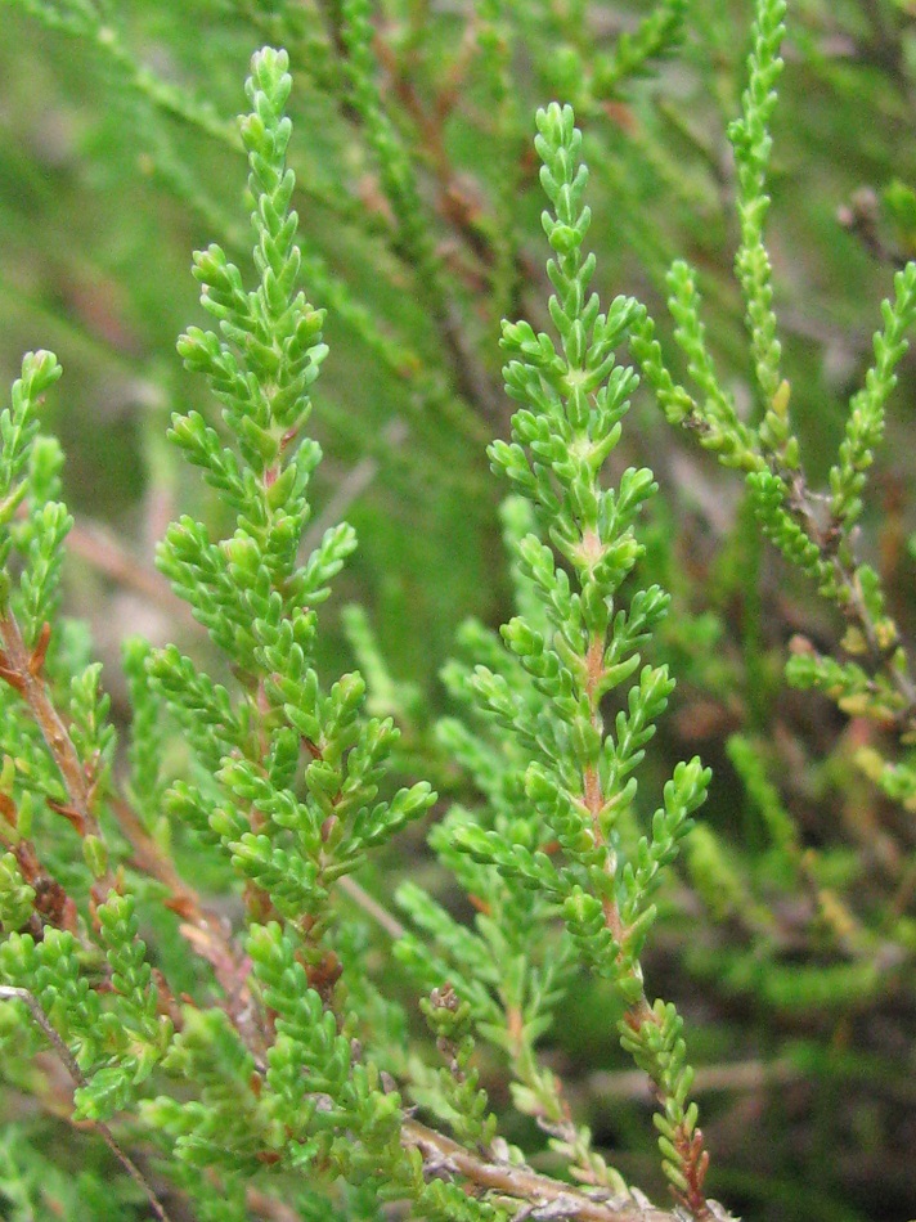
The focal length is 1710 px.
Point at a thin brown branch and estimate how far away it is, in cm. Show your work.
Location: (198, 928)
Endpoints: (119, 796), (263, 1059)
Size in the image = √((263 - 119)² + (1059 - 796)²) = 300 px
True size ≈ 2.1 cm
Depth = focal length × true size / size in the image = 1710 × 2.1 / 300 = 12.0 cm
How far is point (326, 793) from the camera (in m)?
0.105
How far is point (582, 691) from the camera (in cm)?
10.6
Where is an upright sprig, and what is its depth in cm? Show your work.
Location: (584, 652)
Endpoints: (538, 112), (700, 1216)
Size in the image = √((700 - 538)² + (1216 - 112)²) = 1116 px
True size ≈ 6.9 cm
Depth = focal length × true size / size in the image = 1710 × 6.9 / 1116 = 10.6 cm
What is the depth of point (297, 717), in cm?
10.3
